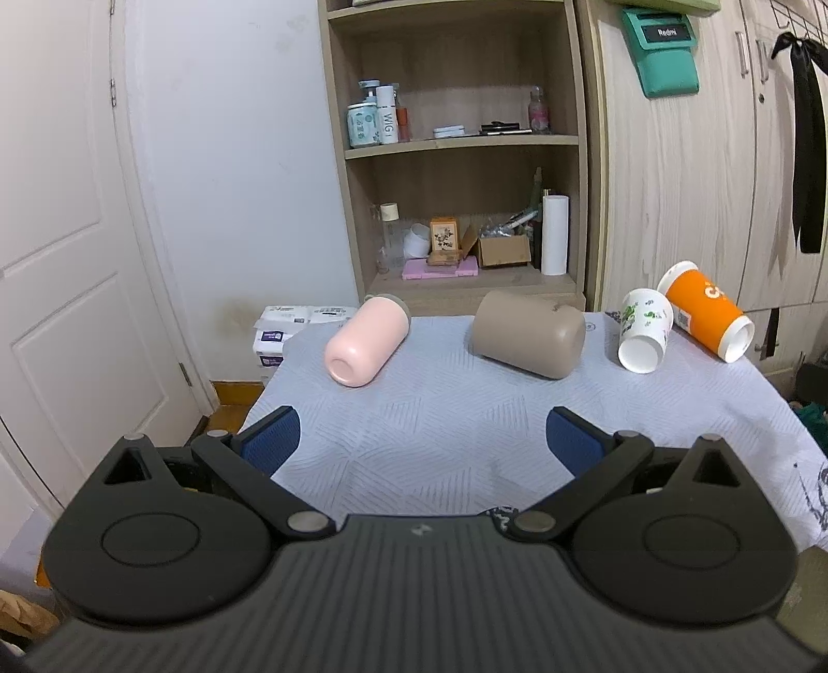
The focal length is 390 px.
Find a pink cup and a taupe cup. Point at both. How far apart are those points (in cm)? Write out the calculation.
Pink cup: pixel (363, 344), depth ≈ 38.6 cm
Taupe cup: pixel (530, 333), depth ≈ 36.3 cm
Offset in the image plane ≈ 16.4 cm
Depth offset = 38.6 − 36.3 = 2.3 cm
Total distance = √(offset in the image plane² + depth offset²) = √(16.4² + 2.3²) = 16.6 cm
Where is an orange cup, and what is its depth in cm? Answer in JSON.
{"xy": [714, 321], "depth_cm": 35.9}
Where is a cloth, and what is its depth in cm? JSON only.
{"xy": [446, 433], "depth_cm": 33.1}
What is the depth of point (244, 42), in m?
0.838
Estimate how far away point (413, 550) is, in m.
0.053
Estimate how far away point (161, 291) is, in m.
1.164
